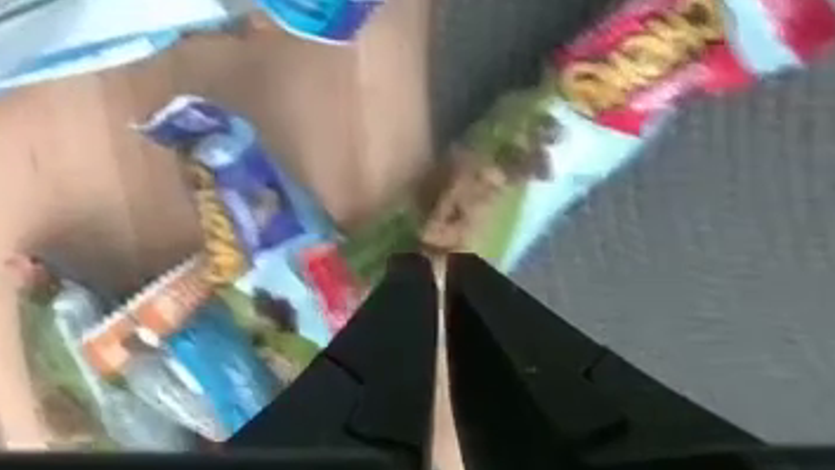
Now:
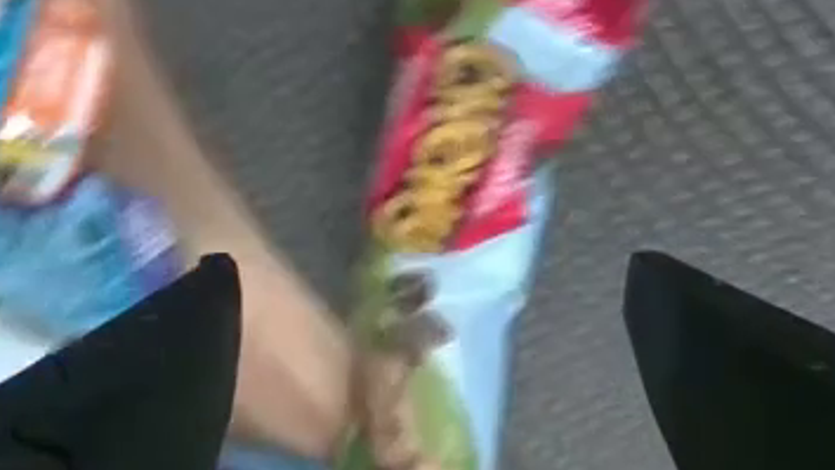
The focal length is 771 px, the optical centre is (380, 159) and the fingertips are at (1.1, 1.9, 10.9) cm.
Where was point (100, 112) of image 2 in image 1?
out of view
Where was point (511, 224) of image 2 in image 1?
[633, 131]
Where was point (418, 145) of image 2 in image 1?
[628, 39]
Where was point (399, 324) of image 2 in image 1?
[524, 150]
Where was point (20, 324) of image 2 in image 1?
out of view
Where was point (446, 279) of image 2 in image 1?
[572, 140]
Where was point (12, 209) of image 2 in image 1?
out of view
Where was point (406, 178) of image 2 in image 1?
[606, 55]
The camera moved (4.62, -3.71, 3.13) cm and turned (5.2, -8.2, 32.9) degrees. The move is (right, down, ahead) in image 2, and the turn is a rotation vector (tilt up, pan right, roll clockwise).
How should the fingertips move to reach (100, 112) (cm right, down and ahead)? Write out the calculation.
In image 1: out of view, so can't triangulate
Depth ≈ 14.0 cm
Right of the camera = (x - centre x) × depth / focal length = (100 - 380) × 14.0 / 771 = -5.1 cm
Down from the camera = (y - centre y) × depth / focal length = (112 - 159) × 14.0 / 771 = -0.9 cm
Offset = (right, down, depth) - fingertips = (-5.1, -0.9, 14.0) - (1.1, 1.9, 10.9) = (-6.2, -2.8, 3.1) cm
Between the fingers? no
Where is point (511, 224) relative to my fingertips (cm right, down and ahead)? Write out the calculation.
In image 1: (633, 131)
Lens distortion: small
Without the rotation = (633, 131) rotated by (-5.2, 8.2, -32.9) degrees = (714, 26)
Shift in x = 714 - 511 = 203 px
Pixels from centre = 714 - 380 = 334 px
Depth = (focal length × move right - pixels from centre × move ahead) / shift = (771 × 4.62 - 334 × 3.13) / 203 = (3562.02 - 1045.42) / 203 = 2516.6 / 203 = 12.4 cm
Right of the camera = (x - centre x) × depth / focal length = (511 - 380) × 12.4 / 771 = 2.1 cm
Down from the camera = (y - centre y) × depth / focal length = (224 - 159) × 12.4 / 771 = 1.0 cm
Offset = (right, down, depth) - fingertips = (2.1, 1.0, 12.4) - (1.1, 1.9, 10.9) = (1.0, -0.9, 1.5) cm
Between the fingers? no
